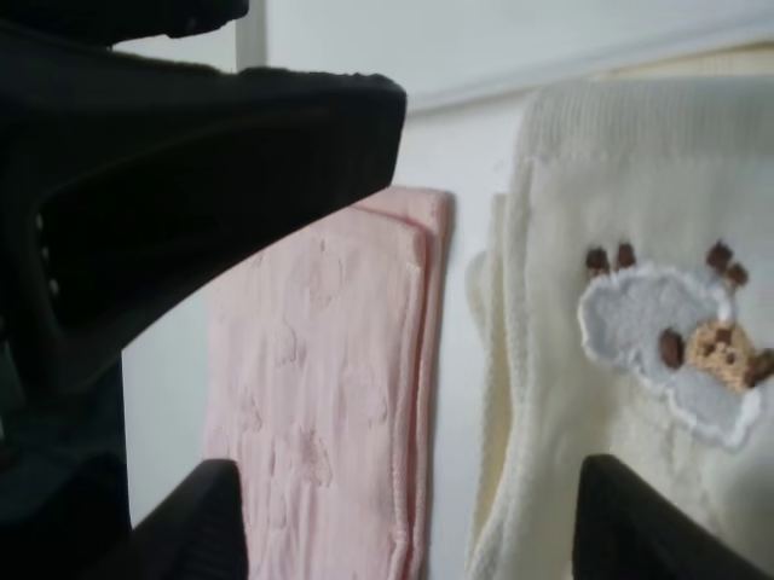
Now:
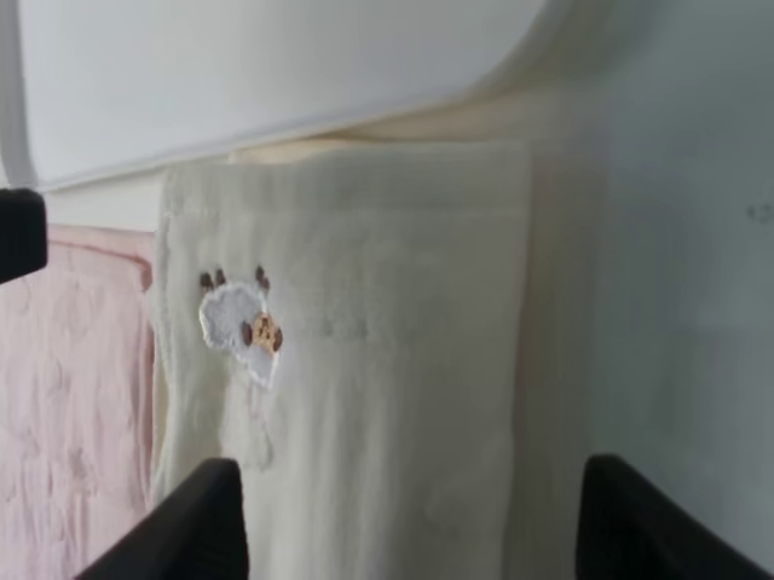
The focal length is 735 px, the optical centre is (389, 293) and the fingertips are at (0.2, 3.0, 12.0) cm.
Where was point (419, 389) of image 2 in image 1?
out of view
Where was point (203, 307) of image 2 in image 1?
[587, 299]
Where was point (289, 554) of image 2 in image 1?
out of view
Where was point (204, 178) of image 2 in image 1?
[608, 103]
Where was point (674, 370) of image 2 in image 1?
out of view
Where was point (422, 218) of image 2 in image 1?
out of view
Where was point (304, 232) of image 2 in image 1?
out of view
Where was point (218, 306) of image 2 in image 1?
[616, 299]
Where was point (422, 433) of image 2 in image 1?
out of view
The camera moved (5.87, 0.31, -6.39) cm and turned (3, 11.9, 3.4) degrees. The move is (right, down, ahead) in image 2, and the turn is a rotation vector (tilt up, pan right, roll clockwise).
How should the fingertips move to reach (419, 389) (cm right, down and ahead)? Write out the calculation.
Same point in image 1: out of view, so can't triangulate
Estimated depth ≈ 16.7 cm
Right of the camera = (x − centre x) × depth / focal length = (419 − 389) × 16.7 / 735 = 0.7 cm
Down from the camera = (y − centre y) × depth / focal length = (389 − 293) × 16.7 / 735 = 2.2 cm
From the fingertips = (right, down, depth) − fingertips = (0.7, 2.2, 16.7) − (0.2, 3.0, 12.0) = (0.5, -0.8, 4.7) cm
Between the fingers? no
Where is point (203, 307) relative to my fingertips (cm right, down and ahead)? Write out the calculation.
Same point in image 1: (587, 299)
Lens distortion: small
Without the rotation = (587, 299) rotated by (-3, -11.9, -3.4) degrees = (431, 330)
Disparity in x = 431 − 203 = 228 px
Pixels from centre = 431 − 389 = 42 px
Depth = (focal length × move right − pixels from centre × move ahead) / disparity = (735 × 5.87 − 42 × (-6.39)) / 228 = (4314.45 − (-268.38)) / 228 = 4582.83 / 228 = 20.1 cm
Right of the camera = (x − centre x) × depth / focal length = (203 − 389) × 20.1 / 735 = -5.1 cm
Down from the camera = (y − centre y) × depth / focal length = (307 − 293) × 20.1 / 735 = 0.4 cm
From the fingertips = (right, down, depth) − fingertips = (-5.1, 0.4, 20.1) − (0.2, 3.0, 12.0) = (-5.3, -2.6, 8.1) cm
Between the fingers? no
